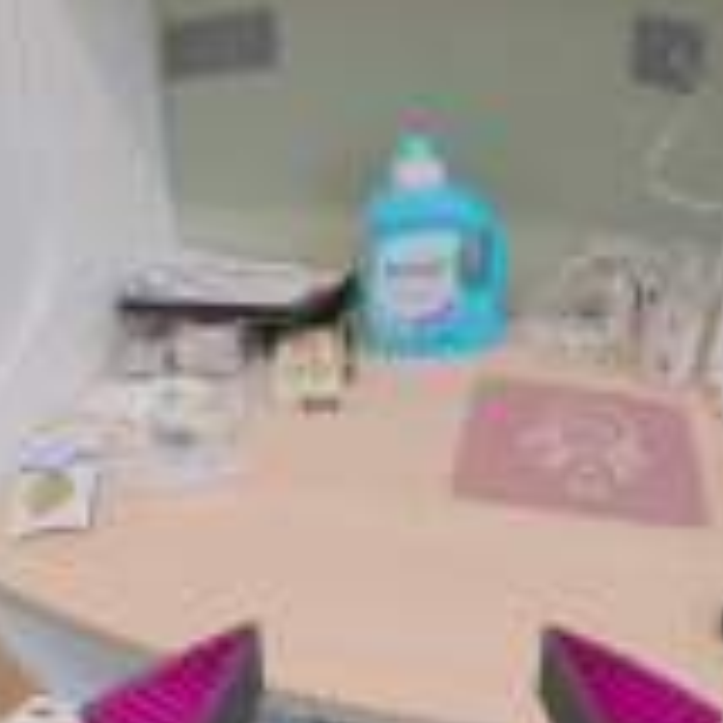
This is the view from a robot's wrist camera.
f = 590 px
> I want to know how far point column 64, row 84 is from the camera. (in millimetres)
610 millimetres
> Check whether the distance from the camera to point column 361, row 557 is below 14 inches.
No
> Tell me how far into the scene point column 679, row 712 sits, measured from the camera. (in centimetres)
9.2 centimetres
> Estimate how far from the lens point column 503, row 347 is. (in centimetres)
77.4 centimetres
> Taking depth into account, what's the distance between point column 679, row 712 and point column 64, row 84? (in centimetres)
80.0 centimetres
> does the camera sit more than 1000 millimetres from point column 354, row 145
No
